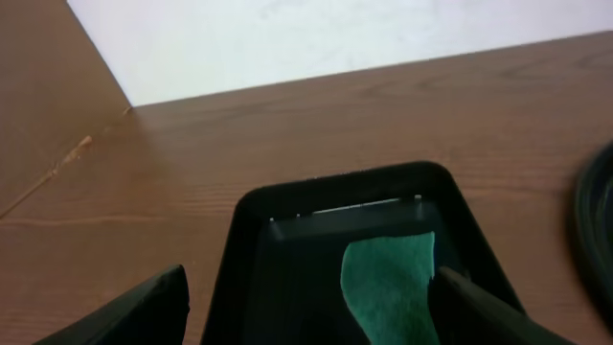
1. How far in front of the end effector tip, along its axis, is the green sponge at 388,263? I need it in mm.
94 mm
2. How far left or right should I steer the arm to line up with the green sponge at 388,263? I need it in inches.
Right 2.2 in
